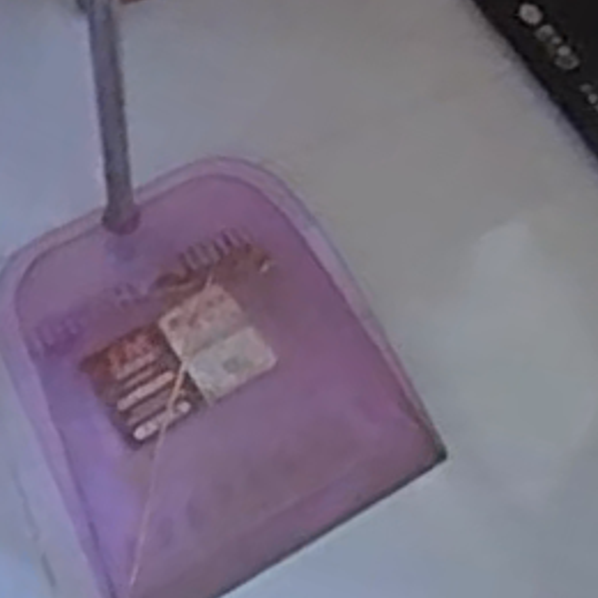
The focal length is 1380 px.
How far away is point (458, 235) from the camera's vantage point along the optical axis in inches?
46.47

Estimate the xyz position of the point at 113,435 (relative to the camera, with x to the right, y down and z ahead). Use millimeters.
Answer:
(-132, 97, 1002)

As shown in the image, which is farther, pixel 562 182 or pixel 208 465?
pixel 562 182

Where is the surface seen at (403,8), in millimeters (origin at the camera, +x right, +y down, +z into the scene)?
(92, -255, 1190)

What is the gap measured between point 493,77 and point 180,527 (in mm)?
470

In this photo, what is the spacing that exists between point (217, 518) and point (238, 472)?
36 mm

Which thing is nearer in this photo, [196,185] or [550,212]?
[196,185]

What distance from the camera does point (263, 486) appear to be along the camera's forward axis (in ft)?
3.273

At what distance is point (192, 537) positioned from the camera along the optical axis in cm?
97.6

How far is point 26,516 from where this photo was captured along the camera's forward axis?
96.9 cm

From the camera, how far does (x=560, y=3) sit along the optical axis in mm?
1167

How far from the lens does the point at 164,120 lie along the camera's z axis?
1201 millimetres

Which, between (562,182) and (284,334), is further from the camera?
(562,182)

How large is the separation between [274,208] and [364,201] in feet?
0.712

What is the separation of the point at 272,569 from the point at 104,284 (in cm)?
22.9

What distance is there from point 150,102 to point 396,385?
35.0 cm

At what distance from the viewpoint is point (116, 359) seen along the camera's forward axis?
1.042m

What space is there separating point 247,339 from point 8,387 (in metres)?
0.184

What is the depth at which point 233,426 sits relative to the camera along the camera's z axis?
1014mm

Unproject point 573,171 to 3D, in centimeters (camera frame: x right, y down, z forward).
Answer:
(23.1, -10.7, 115.0)

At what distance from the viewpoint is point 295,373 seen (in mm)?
1037
